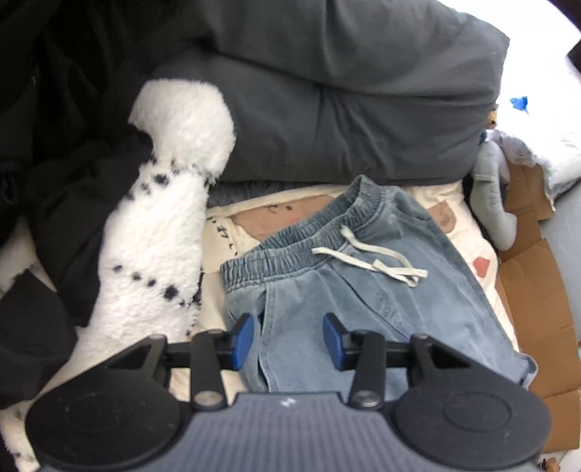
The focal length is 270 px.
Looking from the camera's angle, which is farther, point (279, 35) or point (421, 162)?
point (421, 162)

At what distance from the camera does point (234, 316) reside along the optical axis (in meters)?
0.323

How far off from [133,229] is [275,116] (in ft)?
0.881

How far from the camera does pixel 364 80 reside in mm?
346

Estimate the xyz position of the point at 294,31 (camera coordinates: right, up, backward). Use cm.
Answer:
(0.8, 28.8, -26.6)

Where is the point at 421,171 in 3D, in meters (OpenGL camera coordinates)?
(0.299, 0.177, -0.531)

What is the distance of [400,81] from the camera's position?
356 millimetres

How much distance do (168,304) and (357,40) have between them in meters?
0.403

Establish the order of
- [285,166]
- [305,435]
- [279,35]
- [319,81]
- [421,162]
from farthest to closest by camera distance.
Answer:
[421,162] > [285,166] > [319,81] > [279,35] > [305,435]

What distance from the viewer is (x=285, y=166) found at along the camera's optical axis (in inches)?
17.08

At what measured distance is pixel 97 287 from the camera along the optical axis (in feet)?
0.479

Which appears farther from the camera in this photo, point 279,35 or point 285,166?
point 285,166

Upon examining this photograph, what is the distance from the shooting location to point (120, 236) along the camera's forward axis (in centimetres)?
16.6

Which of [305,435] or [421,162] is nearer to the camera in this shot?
[305,435]

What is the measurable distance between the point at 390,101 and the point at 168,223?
0.407 meters

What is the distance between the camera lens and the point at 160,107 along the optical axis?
0.702 ft

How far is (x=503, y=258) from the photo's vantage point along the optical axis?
696mm

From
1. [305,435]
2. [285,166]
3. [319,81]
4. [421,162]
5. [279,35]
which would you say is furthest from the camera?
[421,162]

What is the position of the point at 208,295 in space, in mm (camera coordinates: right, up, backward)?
(-100, -56, -324)

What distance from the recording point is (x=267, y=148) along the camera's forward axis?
0.385m

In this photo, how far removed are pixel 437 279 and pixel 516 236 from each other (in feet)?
1.550

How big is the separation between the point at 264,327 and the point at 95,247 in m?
0.236

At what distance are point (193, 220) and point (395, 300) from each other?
357mm
